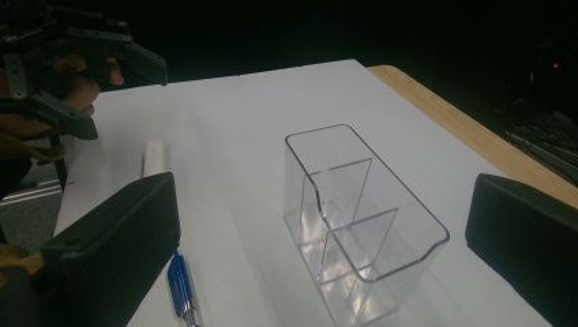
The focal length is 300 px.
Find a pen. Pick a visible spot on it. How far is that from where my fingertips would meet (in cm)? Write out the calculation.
Where the fingertips would meet: pixel (312, 180), depth ≈ 11.2 cm
Pen: pixel (177, 274), depth ≈ 24.9 cm
Ahead = object depth - fingertip depth = 24.9 - 11.2 = 13.7 cm
Right of the fingertips ≈ -10.2 cm
Down from the fingertips ≈ 8.7 cm
Total distance = sqrt(ahead^2 + right^2 + down^2) = sqrt(13.7^2 + (-10.2)^2 + 8.7^2) = 19.2 cm
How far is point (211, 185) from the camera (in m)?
0.339
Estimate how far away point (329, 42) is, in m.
1.141
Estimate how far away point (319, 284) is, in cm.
24.4
